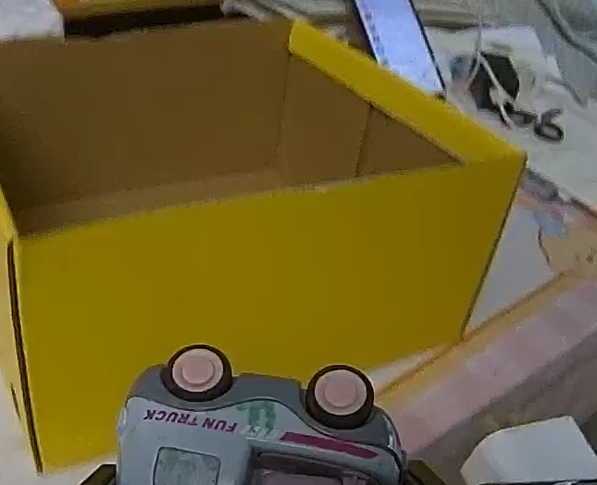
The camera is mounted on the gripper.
what's the gap in depth from point (41, 313) to point (256, 113)
In centimeters, please. Answer in JSON.

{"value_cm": 27.0}

whether the yellow box at (255, 265) is farther from the viewer than the grey-blue toy truck at (255, 459)
Answer in JSON.

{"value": true}

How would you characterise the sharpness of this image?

Somewhat soft and grainy.

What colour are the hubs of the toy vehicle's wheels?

The wheel hubs are pale pink.

Compute the norm of the vector from the grey-blue toy truck at (255, 459) to the yellow box at (255, 265). In centimeters, please. Answer in JSON.

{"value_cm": 14.7}

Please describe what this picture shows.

The picture shows an upside-down toy truck in front of an open, empty-looking cardboard box with a bright exterior, with a phone-like device and cables in the background.

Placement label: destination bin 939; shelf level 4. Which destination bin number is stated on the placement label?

Bin 939.

